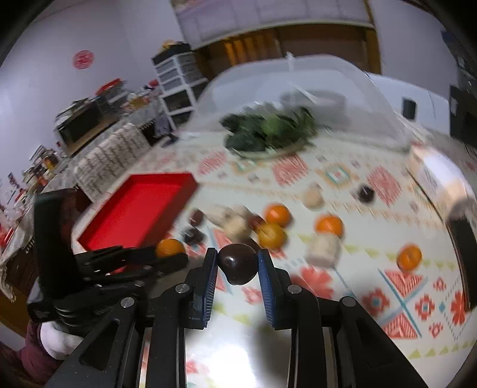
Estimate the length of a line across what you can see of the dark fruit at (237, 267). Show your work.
Actual size: about 2.8 cm
Endpoints: (237, 243), (237, 285)
Size in pixels = 285 - 243 = 42 px
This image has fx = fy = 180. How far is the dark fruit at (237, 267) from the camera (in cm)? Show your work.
Distance from the camera = focal length * actual size / size in pixels = 180 * 2.8 / 42 = 12.0 cm
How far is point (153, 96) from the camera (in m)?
1.404
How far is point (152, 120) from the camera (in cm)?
144.0
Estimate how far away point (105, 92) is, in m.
1.159
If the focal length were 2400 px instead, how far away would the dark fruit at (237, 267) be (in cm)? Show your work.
Distance from the camera = focal length * actual size / size in pixels = 2400 * 2.8 / 42 = 160.0 cm
